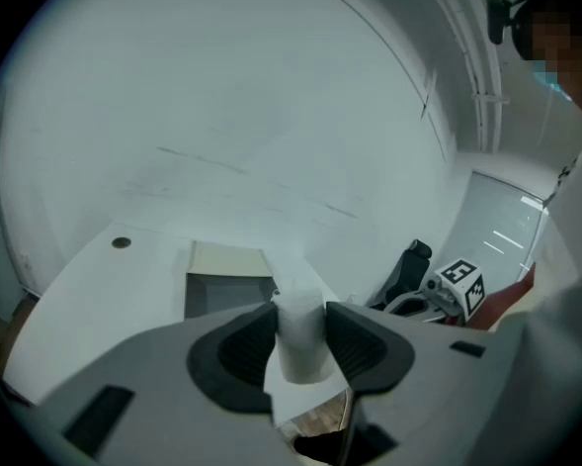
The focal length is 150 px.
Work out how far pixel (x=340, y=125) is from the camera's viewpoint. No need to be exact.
521 millimetres
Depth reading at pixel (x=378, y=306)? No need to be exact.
1744 millimetres
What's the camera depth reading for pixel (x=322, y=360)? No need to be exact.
86 millimetres
